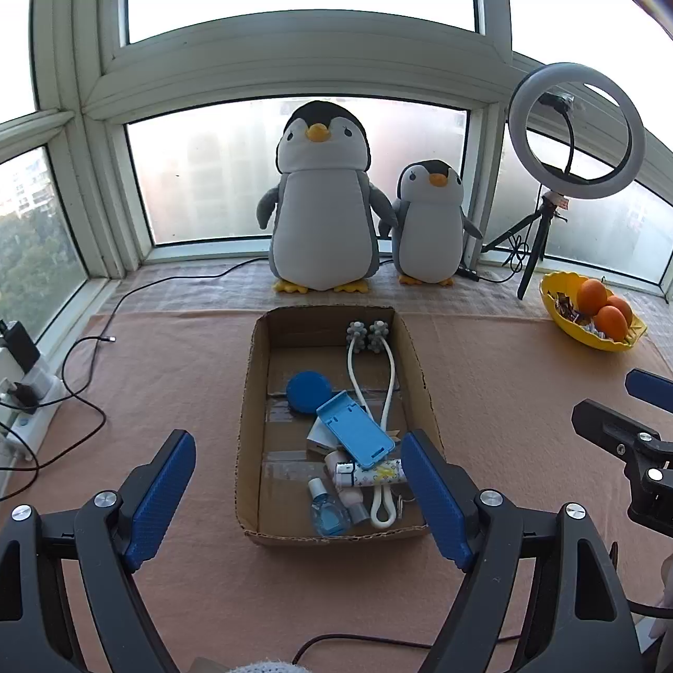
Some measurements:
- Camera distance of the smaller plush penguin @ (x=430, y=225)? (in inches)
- Roughly 17.9 inches
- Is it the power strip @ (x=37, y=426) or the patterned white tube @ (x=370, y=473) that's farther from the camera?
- The power strip
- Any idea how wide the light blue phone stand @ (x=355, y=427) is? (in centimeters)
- Roughly 3.8 centimeters
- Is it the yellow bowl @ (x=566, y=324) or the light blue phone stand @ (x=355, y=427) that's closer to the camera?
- The light blue phone stand
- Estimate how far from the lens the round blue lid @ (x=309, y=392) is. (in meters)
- Roughly 0.346 meters
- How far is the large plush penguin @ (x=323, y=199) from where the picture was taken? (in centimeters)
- Roughly 42.7 centimeters
